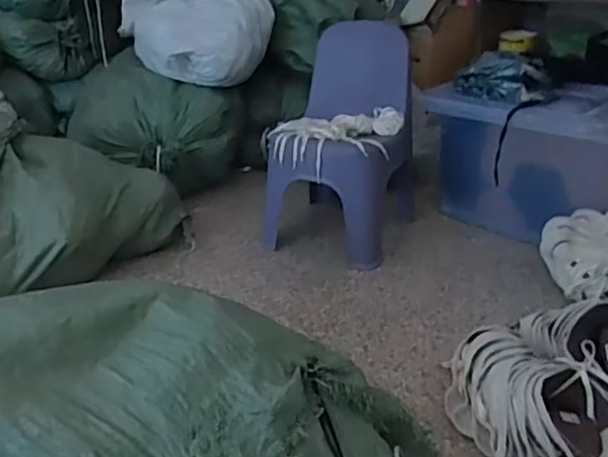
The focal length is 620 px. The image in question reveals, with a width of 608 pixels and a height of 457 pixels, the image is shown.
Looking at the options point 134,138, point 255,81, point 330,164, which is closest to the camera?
point 330,164

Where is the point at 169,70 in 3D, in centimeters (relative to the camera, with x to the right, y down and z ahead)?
(-43.4, -50.8, 200.8)

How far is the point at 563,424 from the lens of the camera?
3.190 feet

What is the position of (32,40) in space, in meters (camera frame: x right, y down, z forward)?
(-1.127, -0.780, 2.594)

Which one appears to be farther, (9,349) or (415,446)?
(415,446)

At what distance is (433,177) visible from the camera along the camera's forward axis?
6.467ft

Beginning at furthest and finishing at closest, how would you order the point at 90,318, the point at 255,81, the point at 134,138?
the point at 255,81
the point at 134,138
the point at 90,318

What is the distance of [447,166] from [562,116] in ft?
1.33

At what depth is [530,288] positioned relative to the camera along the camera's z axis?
61.21 inches

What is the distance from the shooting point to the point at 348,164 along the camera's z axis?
1573 millimetres

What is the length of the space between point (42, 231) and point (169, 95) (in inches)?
27.91

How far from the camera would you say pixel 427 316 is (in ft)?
4.81

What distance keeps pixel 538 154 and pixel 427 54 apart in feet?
2.34

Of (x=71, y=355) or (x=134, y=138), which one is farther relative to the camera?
(x=134, y=138)

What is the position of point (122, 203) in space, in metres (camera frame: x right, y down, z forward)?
(-0.452, -0.062, 1.553)

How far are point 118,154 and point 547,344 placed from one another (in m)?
1.37

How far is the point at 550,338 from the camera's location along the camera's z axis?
45.16 inches

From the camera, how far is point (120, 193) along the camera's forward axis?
5.118 feet

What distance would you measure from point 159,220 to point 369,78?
0.68 meters

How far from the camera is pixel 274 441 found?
0.88 metres

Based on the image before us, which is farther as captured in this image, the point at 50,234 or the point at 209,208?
the point at 209,208

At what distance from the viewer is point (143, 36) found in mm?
2115

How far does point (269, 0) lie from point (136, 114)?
23.08 inches
